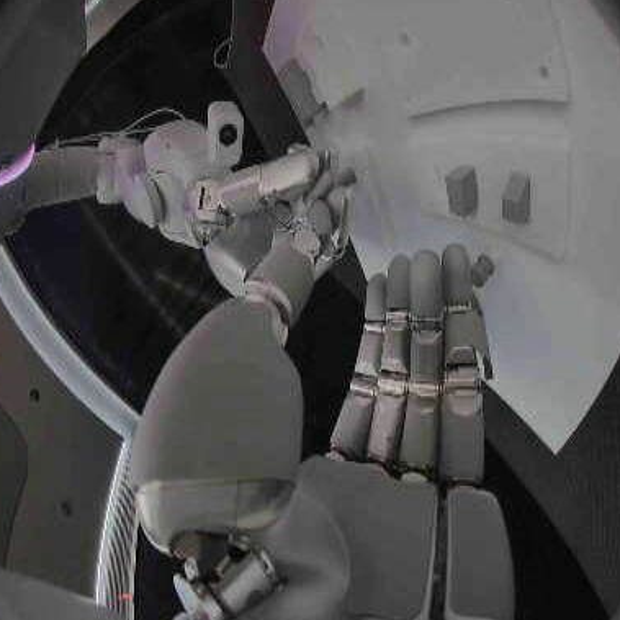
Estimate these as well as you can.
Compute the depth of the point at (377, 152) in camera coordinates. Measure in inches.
7.4 inches
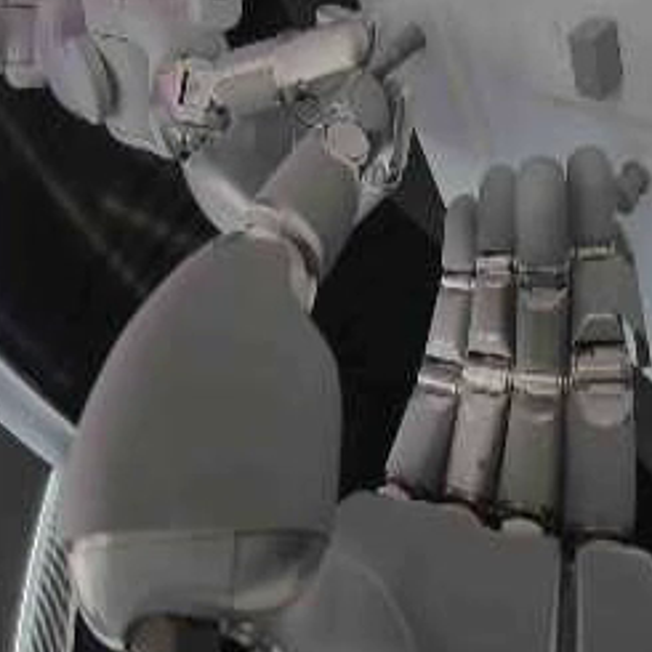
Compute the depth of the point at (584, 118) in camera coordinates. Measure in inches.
5.2 inches
